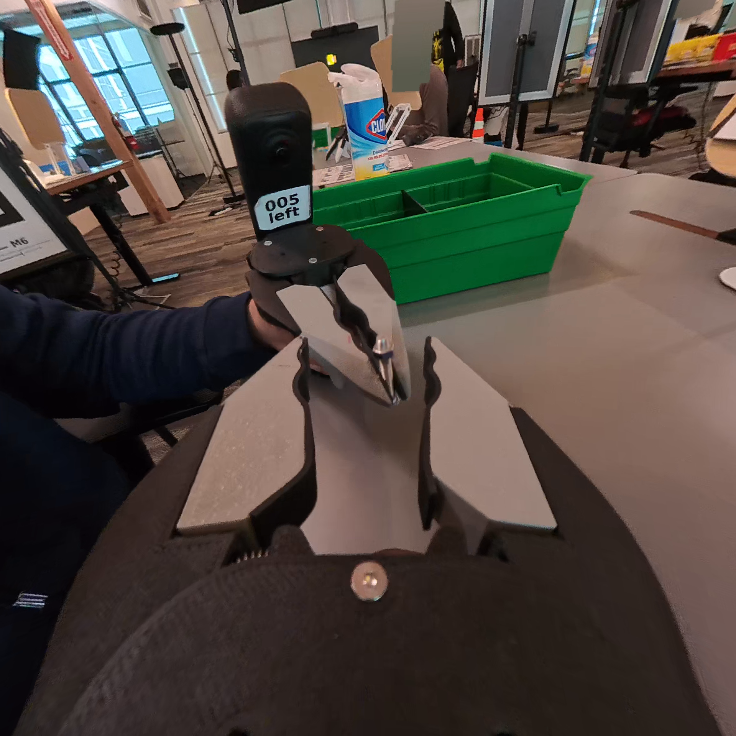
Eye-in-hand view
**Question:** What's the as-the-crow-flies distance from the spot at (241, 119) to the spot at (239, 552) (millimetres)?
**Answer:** I get 193mm.

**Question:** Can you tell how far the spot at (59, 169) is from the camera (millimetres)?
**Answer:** 1745mm from the camera.

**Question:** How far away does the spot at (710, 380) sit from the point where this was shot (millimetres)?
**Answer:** Roughly 230mm from the viewpoint.

